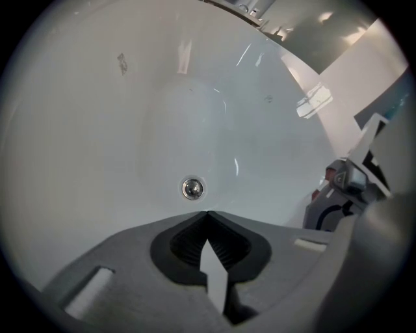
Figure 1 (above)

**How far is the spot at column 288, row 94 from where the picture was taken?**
About 0.214 meters

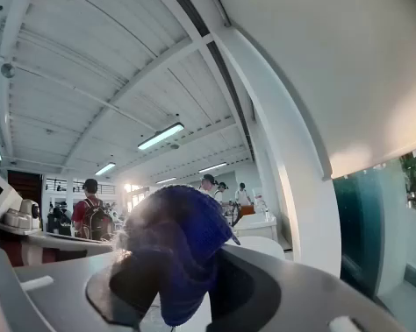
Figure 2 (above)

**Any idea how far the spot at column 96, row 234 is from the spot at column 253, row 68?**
About 2.005 meters

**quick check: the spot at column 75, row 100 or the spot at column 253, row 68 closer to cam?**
The spot at column 253, row 68

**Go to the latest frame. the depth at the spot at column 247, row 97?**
About 2.063 meters

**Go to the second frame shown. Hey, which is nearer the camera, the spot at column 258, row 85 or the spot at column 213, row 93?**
The spot at column 258, row 85

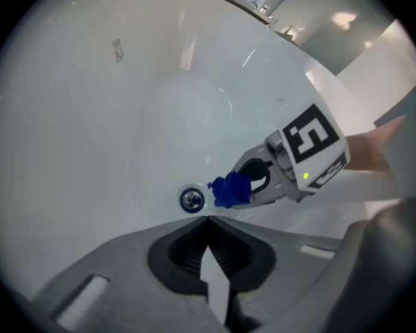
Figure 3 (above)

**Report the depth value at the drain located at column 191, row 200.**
About 0.241 meters

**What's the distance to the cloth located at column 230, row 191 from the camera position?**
About 0.149 meters

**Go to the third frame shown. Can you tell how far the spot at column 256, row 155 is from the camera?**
About 0.155 meters

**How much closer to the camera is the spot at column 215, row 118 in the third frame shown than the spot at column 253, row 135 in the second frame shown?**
2.018 meters

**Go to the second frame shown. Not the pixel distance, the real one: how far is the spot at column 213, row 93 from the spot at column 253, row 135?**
About 1.000 meters

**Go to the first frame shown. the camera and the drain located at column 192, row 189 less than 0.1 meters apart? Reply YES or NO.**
NO

